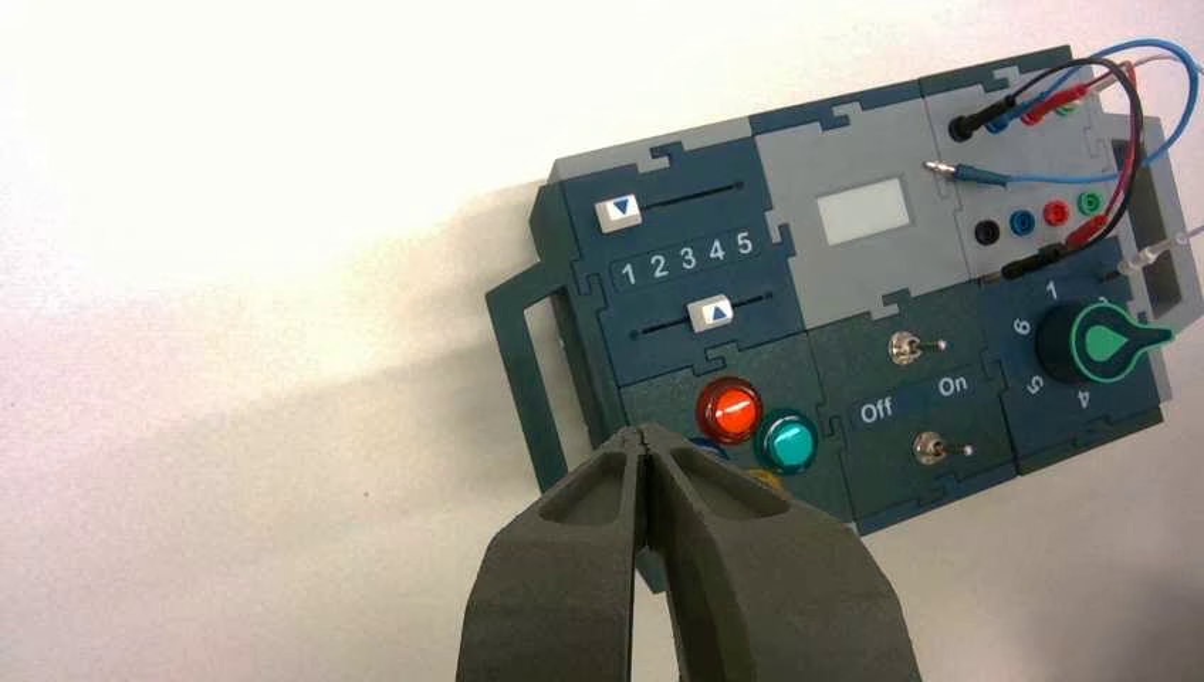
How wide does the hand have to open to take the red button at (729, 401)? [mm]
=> Close to 30 millimeters.
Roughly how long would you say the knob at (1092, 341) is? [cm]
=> It's 6.5 centimeters long.
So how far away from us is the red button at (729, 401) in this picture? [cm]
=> 29.1 centimeters, roughly.
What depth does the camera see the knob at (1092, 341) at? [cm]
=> Roughly 30.9 centimeters from the viewpoint.
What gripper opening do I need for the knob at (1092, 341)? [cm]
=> Something like 4.1 centimeters.
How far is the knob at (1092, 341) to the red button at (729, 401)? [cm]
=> ~19.2 centimeters
